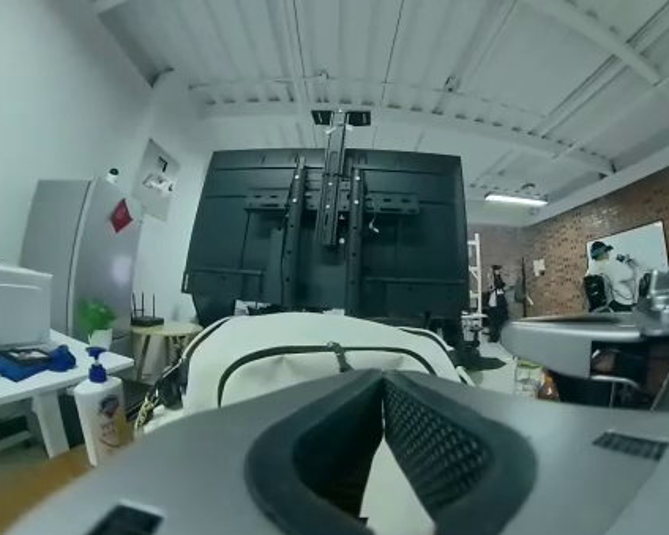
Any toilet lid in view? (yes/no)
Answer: No.
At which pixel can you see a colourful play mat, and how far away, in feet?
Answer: I don't see a colourful play mat.
